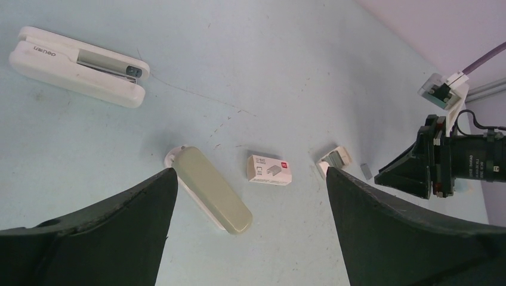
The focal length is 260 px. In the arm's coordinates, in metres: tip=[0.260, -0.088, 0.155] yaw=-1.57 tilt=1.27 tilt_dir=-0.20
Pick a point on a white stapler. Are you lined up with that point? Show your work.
White stapler: at (56, 59)
Where the gripper would land if it went straight down: (179, 200)
Error right in the image ≈ -0.125 m
Error up in the image ≈ 0.110 m
Image right, in the arm's axes = (cos(yaw), sin(yaw)) = (cos(-1.57), sin(-1.57)) = (0.001, -1.000)
Image up, in the arm's axes = (-sin(yaw), cos(yaw)) = (1.000, 0.001)
Move = error right × image right + error up × image up = -0.125 × (0.001, -1.000) + 0.110 × (1.000, 0.001) = (0.110, 0.125) m
Goal = tip + move = (0.260, -0.088) + (0.110, 0.125) = (0.370, 0.037) m
Distance to move = √(0.110² + 0.125²) = 0.167 m
Lined up (within 0.02 m)? 0.167 ≥ 0.02, so no
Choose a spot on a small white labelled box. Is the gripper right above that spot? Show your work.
Small white labelled box: at (268, 170)
Where the gripper would land if it went straight down: (179, 200)
Error right in the image ≈ 0.098 m
Error up in the image ≈ 0.040 m
Image right, in the arm's axes = (cos(yaw), sin(yaw)) = (cos(-1.57), sin(-1.57)) = (0.001, -1.000)
Image up, in the arm's axes = (-sin(yaw), cos(yaw)) = (1.000, 0.001)
Move = error right × image right + error up × image up = 0.098 × (0.001, -1.000) + 0.040 × (1.000, 0.001) = (0.040, -0.098) m
Goal = tip + move = (0.260, -0.088) + (0.040, -0.098) = (0.300, -0.186) m
Distance to move = √(0.040² + (-0.098)²) = 0.106 m
Lined up (within 0.02 m)? 0.106 ≥ 0.02, so no
